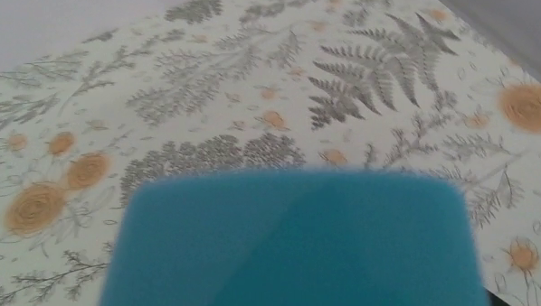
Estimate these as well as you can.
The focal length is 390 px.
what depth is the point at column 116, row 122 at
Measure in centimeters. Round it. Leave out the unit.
32
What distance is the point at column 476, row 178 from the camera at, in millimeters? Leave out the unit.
247
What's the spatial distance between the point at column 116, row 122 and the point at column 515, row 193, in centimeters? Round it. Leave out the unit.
30
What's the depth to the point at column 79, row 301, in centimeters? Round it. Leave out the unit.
24
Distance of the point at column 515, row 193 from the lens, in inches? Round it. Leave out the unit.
9
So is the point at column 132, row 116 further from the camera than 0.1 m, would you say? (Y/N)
Y
